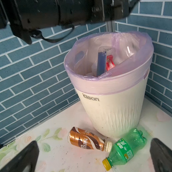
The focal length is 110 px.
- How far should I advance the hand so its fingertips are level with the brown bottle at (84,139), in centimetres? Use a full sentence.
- Along where the gripper points, the separation between its tips and the brown bottle at (84,139) is 22 centimetres.
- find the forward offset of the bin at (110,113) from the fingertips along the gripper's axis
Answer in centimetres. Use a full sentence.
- To be level with the bin at (110,113), the gripper must still advance 20 centimetres.
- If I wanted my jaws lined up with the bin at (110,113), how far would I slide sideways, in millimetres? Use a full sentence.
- The left/right gap between the gripper fingers and the bin at (110,113) measures 55 millimetres to the right.
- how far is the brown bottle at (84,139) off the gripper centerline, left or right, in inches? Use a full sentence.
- Lining my fingers up with the brown bottle at (84,139) takes a sideways move of 1 inch to the left.
